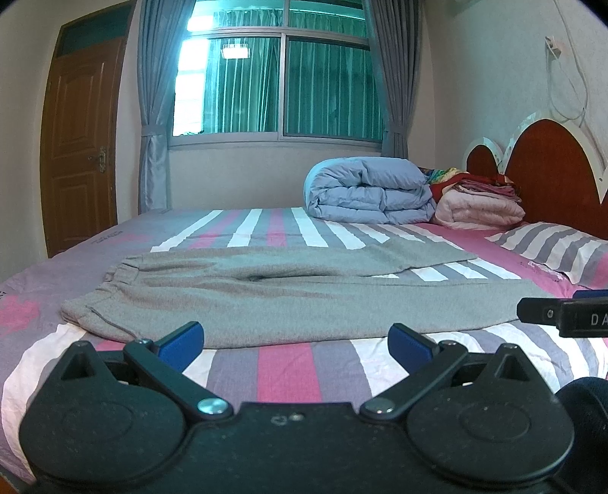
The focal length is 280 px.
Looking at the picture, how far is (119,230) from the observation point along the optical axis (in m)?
0.869

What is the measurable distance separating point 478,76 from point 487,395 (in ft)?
6.819

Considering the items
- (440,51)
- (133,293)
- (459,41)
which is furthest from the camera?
(440,51)

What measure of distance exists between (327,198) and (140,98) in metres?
1.626

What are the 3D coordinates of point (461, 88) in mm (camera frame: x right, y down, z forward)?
(1162, -1176, 1532)

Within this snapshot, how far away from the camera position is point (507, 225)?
106.0cm

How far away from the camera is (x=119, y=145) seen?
1708 millimetres

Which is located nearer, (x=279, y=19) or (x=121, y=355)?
(x=121, y=355)

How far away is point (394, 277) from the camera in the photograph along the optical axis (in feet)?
1.707

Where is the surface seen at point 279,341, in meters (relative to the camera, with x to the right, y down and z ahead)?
(-0.023, 0.098, 0.291)

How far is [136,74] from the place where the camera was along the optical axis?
1.591 metres

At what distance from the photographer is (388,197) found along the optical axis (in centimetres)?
110.0

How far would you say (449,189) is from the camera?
42.10 inches

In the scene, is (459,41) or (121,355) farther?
(459,41)

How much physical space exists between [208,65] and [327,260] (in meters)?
2.011

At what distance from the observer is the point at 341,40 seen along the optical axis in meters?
1.770

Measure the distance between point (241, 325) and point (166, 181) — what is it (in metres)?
1.783

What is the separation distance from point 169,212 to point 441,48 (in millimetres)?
2339

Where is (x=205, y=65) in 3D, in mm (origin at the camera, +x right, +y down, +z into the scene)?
(-745, -1436, 1734)

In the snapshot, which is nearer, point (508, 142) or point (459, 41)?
point (508, 142)

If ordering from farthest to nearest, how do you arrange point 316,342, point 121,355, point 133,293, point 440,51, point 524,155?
point 440,51 → point 524,155 → point 133,293 → point 316,342 → point 121,355

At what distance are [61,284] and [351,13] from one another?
2639 mm

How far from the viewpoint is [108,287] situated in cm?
39.3
